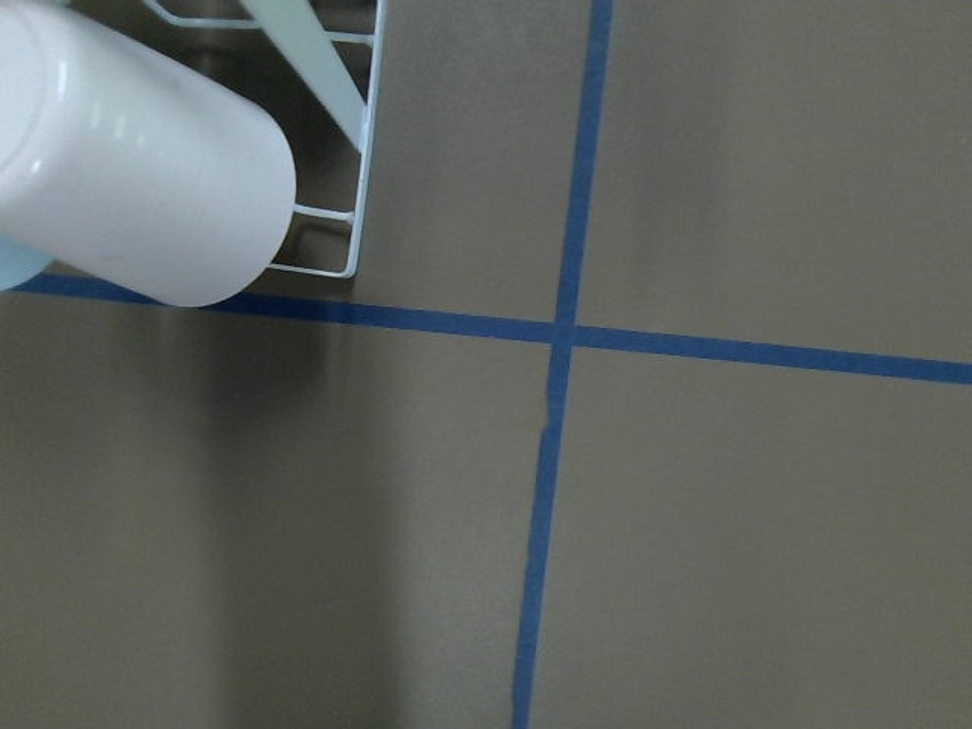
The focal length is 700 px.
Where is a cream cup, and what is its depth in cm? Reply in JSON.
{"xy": [129, 169], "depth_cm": 18.0}
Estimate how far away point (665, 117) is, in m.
0.32
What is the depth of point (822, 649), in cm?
34.3
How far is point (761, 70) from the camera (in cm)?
32.1
